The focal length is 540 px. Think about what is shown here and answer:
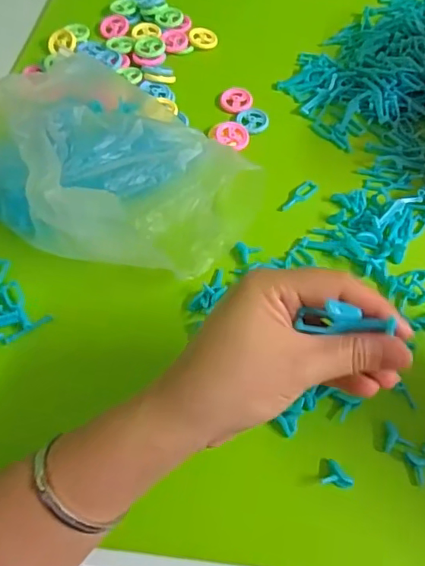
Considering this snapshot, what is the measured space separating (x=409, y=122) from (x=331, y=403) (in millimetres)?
261

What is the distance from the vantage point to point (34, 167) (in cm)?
38.4

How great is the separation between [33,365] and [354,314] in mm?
229

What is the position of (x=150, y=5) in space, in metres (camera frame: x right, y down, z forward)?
(-0.064, -0.280, 0.531)

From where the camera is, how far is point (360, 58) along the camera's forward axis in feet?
1.585

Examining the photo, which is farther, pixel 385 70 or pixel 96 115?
pixel 385 70

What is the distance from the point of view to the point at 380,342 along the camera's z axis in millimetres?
273

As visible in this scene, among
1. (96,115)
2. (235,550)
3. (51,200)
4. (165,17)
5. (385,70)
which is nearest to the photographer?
(235,550)

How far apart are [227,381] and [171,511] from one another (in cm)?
10.6

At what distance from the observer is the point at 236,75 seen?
1.653 feet

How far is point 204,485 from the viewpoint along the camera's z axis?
1.100 ft

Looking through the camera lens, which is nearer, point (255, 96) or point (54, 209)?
point (54, 209)

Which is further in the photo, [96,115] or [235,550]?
[96,115]

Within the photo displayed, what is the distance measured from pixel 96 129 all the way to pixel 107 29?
0.604ft

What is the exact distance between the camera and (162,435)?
0.870 feet

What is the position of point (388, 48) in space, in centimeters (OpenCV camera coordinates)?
(16.6, -22.2, 48.3)

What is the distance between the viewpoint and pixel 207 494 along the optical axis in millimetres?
334

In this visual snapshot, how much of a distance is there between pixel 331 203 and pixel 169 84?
0.192 meters

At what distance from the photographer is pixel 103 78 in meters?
0.471

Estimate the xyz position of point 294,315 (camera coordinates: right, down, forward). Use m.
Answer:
(0.043, 0.017, 0.284)

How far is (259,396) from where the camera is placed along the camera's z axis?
0.269 metres

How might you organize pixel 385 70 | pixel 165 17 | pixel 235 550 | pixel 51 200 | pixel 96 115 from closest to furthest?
pixel 235 550, pixel 51 200, pixel 96 115, pixel 385 70, pixel 165 17

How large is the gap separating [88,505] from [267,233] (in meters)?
0.229
